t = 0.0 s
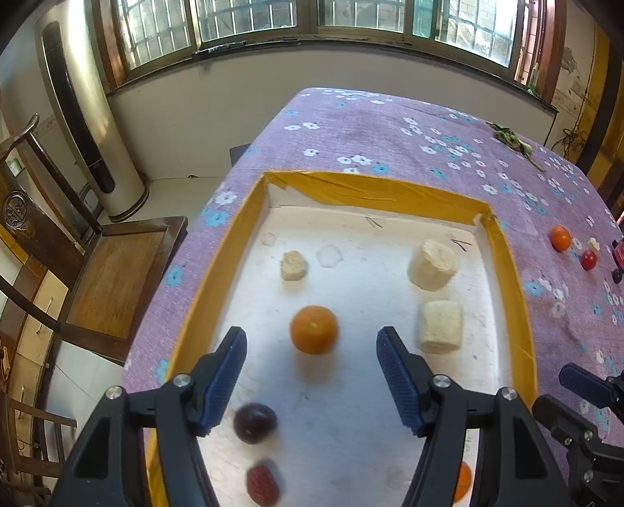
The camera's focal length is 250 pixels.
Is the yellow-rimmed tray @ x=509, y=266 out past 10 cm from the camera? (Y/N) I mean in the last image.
Y
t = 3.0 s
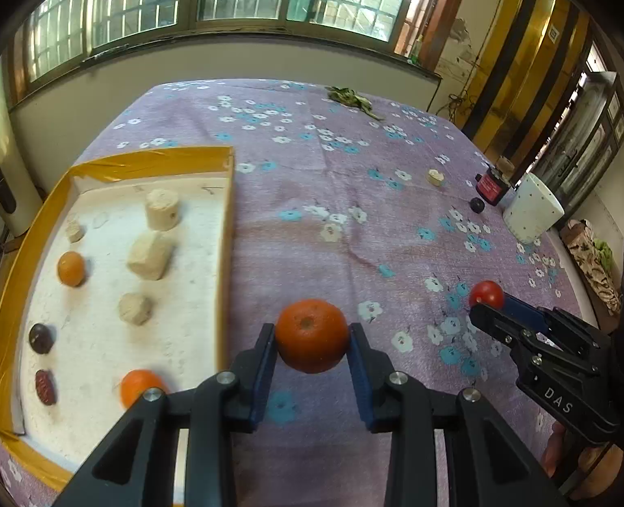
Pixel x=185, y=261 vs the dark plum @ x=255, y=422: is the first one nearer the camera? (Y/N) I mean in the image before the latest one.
N
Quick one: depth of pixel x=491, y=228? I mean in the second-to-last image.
19.3 cm
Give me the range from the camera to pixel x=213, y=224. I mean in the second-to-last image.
23.5 cm
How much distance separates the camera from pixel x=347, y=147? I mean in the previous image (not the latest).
33.3 cm
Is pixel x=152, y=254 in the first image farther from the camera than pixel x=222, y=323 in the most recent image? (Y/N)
Y
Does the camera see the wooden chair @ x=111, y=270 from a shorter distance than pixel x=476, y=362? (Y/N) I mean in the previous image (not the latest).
N
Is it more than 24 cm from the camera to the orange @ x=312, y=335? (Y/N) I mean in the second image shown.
N
